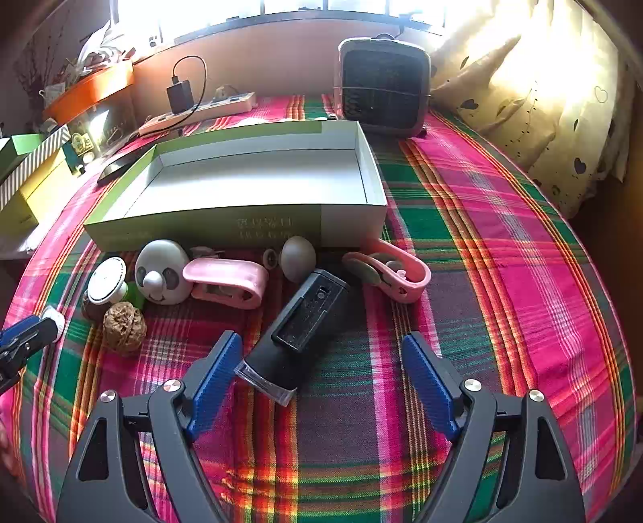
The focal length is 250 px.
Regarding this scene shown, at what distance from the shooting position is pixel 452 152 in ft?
0.878

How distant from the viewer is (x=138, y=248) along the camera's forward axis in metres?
0.158

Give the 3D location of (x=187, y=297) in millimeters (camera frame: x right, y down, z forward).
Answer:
(-83, 18, 139)

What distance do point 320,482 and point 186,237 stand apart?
163 mm

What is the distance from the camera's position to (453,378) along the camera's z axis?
71mm

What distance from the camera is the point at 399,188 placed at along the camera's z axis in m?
0.206

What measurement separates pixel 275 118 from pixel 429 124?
25.7cm

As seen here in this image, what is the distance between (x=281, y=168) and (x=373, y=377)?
197 mm

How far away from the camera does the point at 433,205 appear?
19.1 centimetres

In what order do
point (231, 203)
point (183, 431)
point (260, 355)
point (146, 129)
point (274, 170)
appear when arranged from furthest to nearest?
point (146, 129) > point (274, 170) > point (231, 203) > point (260, 355) > point (183, 431)

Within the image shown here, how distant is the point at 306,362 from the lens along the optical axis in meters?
0.108

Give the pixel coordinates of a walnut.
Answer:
(125, 328)

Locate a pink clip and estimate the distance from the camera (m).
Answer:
(227, 282), 0.118 m

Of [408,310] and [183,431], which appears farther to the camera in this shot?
[408,310]

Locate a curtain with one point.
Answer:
(543, 101)

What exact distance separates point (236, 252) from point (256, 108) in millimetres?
378

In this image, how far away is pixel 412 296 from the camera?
128 mm

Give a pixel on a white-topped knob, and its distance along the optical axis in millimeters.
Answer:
(107,280), 108 millimeters

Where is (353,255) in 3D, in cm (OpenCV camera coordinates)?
(1.9, -0.8, 13.7)

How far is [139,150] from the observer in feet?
0.959

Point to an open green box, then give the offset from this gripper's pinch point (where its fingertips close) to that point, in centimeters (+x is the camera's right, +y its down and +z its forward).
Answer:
(201, 231), offset (-7.7, -6.1, 1.7)

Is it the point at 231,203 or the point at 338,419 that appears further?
the point at 231,203

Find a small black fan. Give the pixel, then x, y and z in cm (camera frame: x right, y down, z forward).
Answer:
(382, 87), at (7.3, -21.4, 22.5)
